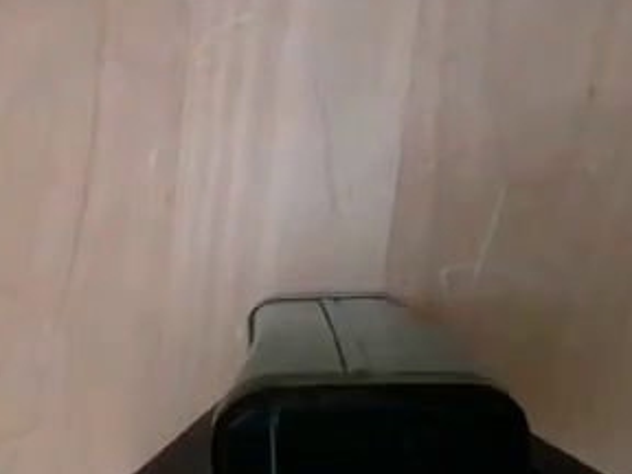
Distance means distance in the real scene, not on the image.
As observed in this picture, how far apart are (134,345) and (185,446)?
77 mm

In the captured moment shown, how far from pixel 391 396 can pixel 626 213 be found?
0.287 feet

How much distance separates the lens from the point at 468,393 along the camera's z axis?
0.072 meters

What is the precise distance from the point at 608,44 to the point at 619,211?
0.101 ft

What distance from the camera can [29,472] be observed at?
158 millimetres

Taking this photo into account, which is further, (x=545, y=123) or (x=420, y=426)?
(x=545, y=123)

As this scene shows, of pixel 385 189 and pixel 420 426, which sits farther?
pixel 385 189

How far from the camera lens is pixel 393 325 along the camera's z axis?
0.118 meters

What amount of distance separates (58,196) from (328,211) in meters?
0.060

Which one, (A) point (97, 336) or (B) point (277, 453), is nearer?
(B) point (277, 453)

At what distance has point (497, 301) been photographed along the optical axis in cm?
14.2

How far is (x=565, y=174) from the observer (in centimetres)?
14.0

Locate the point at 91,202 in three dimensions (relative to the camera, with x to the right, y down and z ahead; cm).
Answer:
(-4.9, -0.7, 15.4)

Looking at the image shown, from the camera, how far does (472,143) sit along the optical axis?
0.142m

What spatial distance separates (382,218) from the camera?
14.5 centimetres

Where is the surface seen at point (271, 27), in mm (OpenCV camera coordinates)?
(-9, -42, 147)

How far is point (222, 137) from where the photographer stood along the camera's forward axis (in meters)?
0.149
